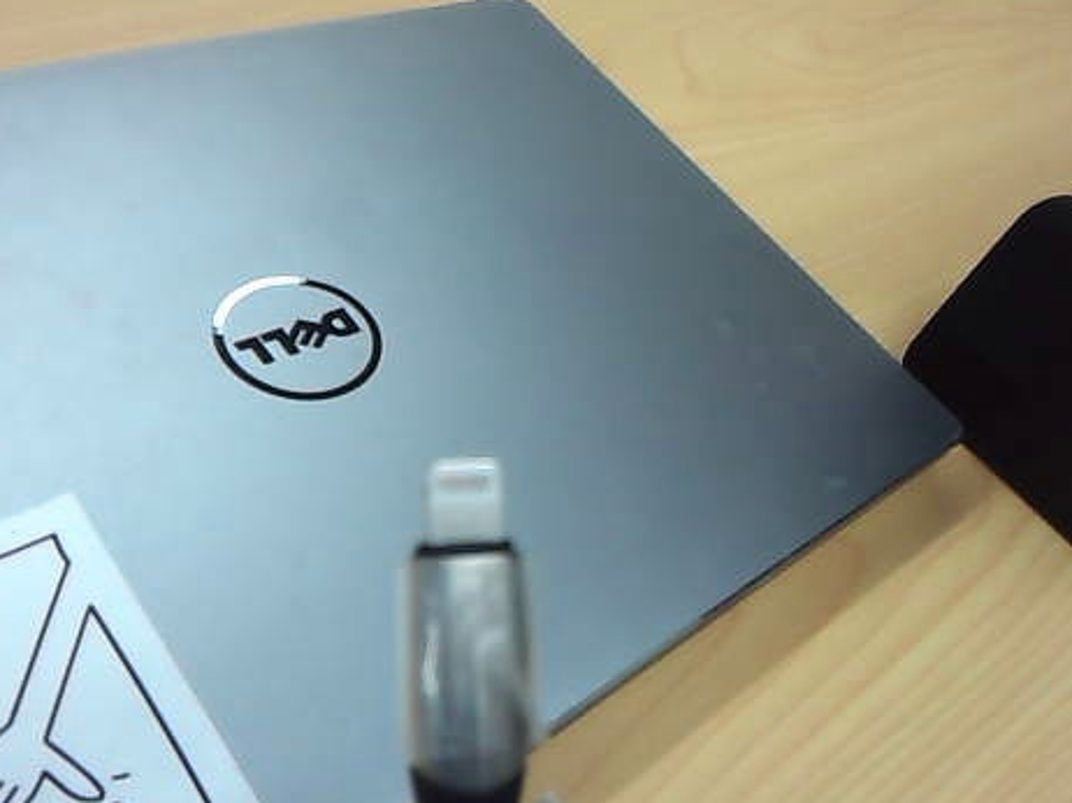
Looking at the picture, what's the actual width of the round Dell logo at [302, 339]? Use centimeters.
about 3.9 centimeters
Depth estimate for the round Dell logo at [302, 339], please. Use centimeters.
about 26.1 centimeters
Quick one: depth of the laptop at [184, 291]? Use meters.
about 0.259 meters
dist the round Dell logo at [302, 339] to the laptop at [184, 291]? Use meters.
about 0.031 meters
